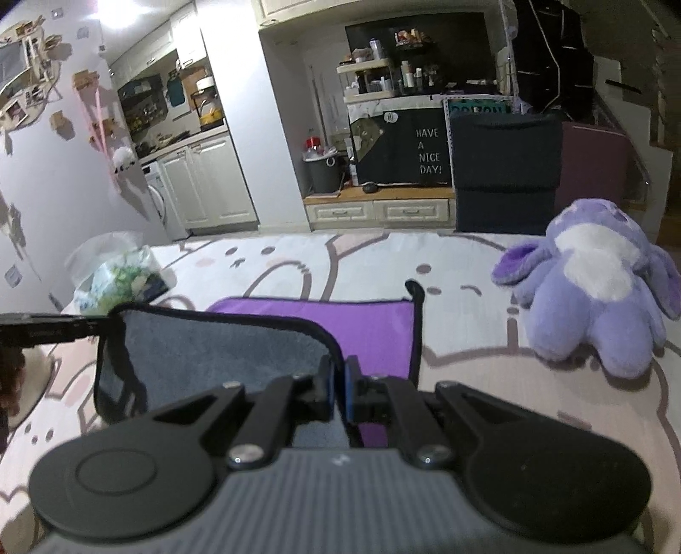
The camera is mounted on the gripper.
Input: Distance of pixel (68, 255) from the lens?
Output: Around 0.772 meters.
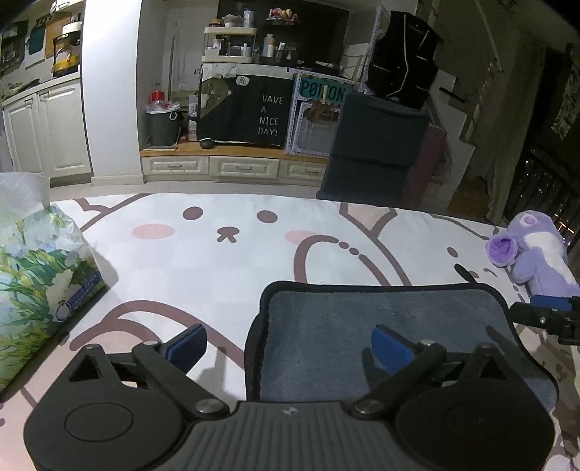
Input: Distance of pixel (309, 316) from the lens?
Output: Around 0.212 meters.
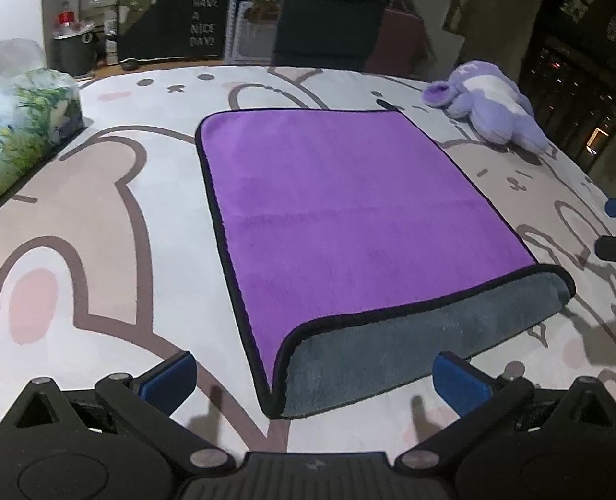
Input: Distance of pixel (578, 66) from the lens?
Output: Around 1.902 meters.
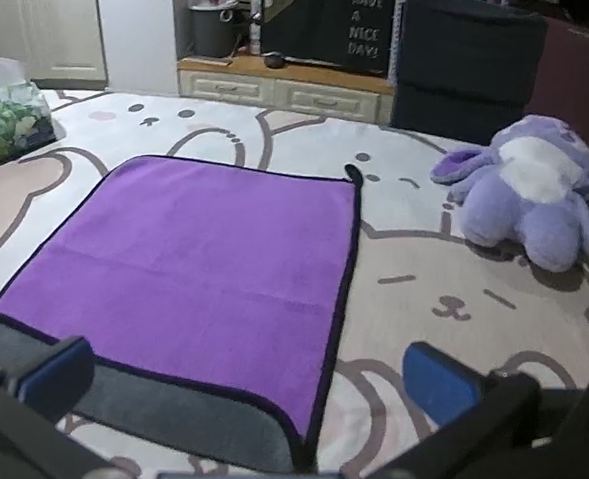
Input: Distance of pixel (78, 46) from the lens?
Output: Around 2.284 meters.
